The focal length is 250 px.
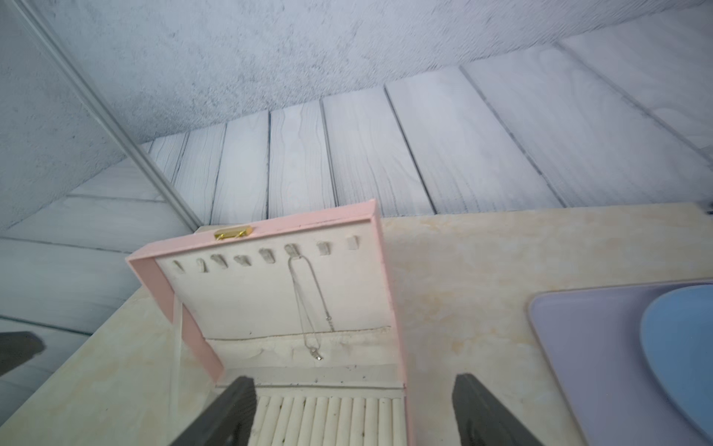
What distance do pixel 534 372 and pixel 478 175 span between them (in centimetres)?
30.2

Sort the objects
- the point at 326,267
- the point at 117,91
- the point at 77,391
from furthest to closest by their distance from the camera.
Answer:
1. the point at 117,91
2. the point at 77,391
3. the point at 326,267

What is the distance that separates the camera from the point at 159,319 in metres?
0.506

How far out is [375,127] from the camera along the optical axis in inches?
18.77

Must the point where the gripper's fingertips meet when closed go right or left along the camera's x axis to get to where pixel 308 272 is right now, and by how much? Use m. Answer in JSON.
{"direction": "left", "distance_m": 0.043}

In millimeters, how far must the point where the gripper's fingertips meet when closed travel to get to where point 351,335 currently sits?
194

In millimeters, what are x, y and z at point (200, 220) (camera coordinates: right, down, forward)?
(-456, -40, 744)

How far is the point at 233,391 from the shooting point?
0.266 ft

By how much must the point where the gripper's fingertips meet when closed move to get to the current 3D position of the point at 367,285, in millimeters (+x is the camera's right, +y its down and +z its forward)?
(14, -5, 146)

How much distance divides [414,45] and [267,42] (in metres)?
0.268

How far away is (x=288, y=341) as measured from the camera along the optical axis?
29.8 centimetres

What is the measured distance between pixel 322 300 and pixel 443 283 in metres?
0.222

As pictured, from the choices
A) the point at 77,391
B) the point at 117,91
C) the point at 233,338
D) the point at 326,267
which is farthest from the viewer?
the point at 117,91

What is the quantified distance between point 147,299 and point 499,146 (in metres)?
0.775

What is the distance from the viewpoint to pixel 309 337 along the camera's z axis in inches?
11.47

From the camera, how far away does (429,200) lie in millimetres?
512

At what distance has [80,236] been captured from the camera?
1.899ft

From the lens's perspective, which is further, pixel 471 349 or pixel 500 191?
pixel 500 191

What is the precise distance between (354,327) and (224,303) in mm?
148

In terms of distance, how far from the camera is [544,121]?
38.5 centimetres

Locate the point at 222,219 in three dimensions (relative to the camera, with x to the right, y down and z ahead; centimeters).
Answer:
(-37.5, -4.1, 71.5)

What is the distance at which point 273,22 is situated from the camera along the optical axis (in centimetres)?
44.0

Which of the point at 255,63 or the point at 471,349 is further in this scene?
the point at 255,63

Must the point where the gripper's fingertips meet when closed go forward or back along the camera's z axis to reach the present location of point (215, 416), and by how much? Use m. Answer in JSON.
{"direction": "back", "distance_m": 0.025}

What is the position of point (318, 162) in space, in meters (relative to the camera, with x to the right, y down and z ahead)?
(-0.075, -0.148, 0.545)

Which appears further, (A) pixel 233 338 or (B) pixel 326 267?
(A) pixel 233 338

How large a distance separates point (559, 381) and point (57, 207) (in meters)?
0.954
